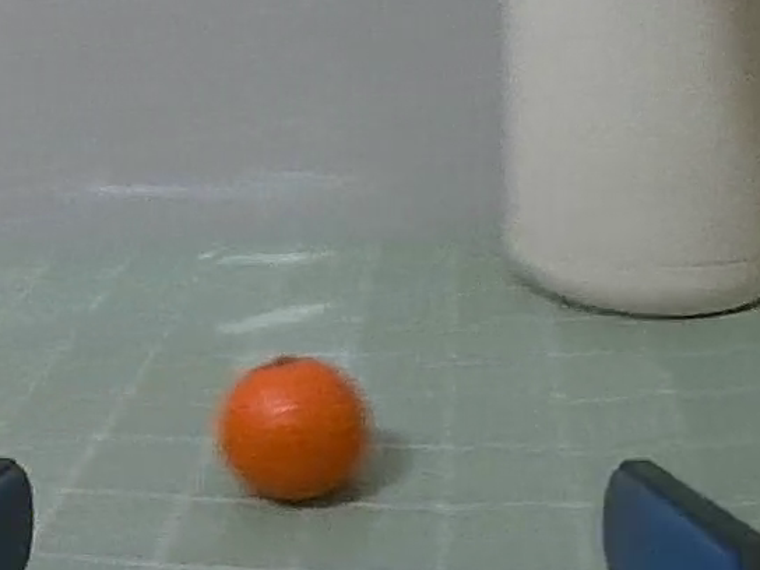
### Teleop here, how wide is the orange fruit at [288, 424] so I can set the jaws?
41 mm

